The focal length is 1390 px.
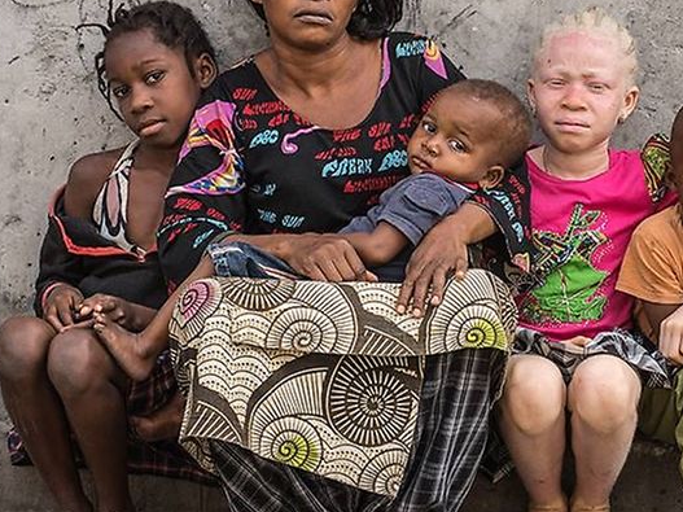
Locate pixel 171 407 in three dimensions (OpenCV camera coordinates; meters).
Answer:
(-0.43, 0.39, 3.62)

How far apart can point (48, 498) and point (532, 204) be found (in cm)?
157

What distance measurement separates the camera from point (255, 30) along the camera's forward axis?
13.5 feet

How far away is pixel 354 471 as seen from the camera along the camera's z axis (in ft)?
10.5

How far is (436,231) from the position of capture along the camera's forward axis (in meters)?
3.39

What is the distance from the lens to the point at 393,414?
3.24 meters

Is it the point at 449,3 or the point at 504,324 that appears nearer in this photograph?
the point at 504,324

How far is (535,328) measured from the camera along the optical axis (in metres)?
3.70

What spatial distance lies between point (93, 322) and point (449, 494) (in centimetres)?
99

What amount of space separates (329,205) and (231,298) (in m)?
0.54

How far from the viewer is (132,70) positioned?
12.5ft

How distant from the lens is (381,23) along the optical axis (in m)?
3.85

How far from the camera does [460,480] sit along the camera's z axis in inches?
134

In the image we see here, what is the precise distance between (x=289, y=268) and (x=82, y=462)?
906 mm

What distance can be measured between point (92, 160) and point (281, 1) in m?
0.75

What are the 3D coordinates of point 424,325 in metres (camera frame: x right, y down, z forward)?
(0.19, 0.16, 3.21)

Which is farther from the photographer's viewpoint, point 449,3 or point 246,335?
point 449,3

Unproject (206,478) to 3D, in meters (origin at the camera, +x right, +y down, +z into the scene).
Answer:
(-0.36, 0.60, 3.78)

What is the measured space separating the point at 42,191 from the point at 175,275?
2.65 ft

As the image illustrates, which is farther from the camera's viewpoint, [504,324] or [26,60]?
[26,60]

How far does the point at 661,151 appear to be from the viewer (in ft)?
12.2
